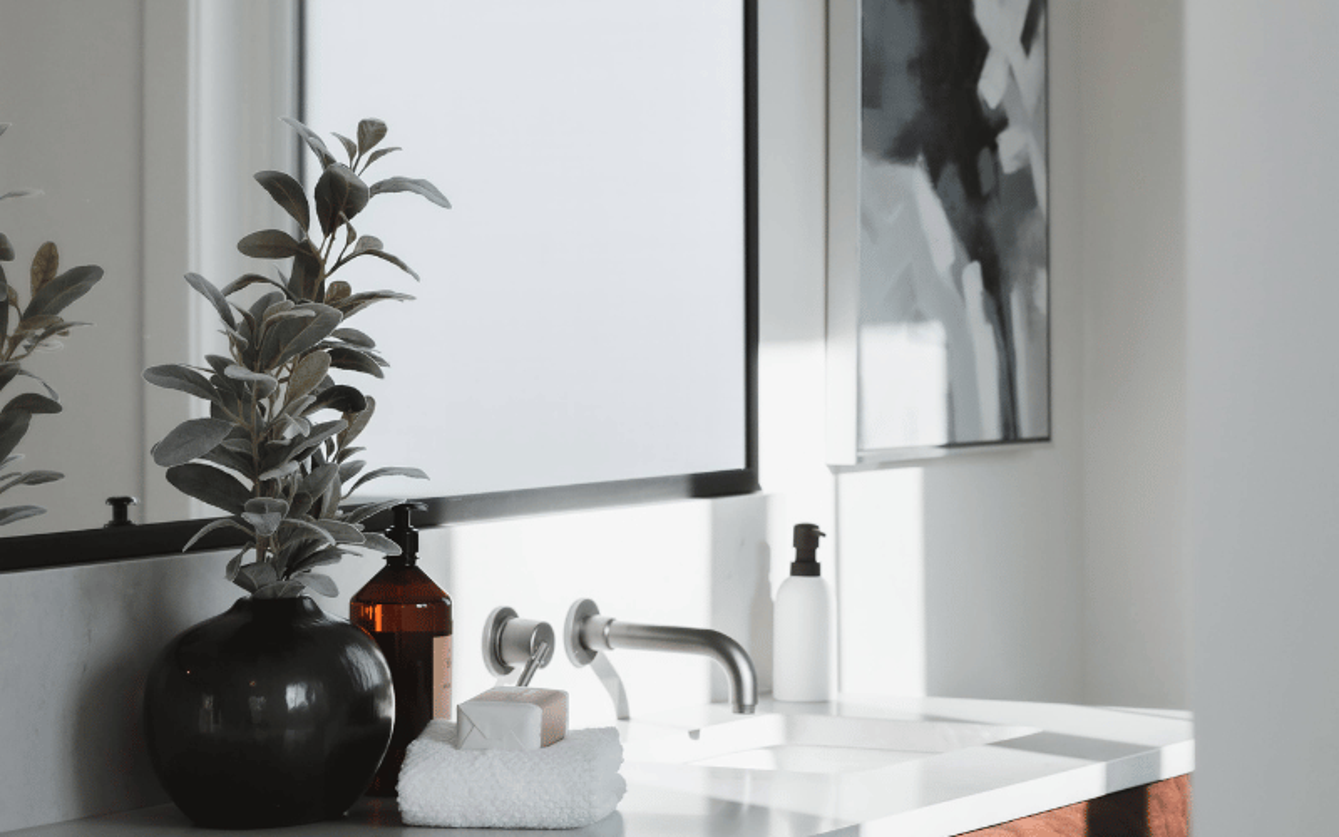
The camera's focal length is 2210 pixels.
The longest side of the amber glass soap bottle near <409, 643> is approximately 0.7 feet.
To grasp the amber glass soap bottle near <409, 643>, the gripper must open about 0.2 feet.
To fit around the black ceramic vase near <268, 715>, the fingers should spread 0.5 feet.
